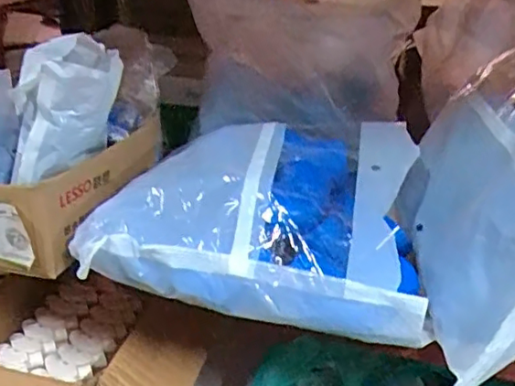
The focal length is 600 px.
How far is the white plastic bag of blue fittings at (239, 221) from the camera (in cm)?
62.2
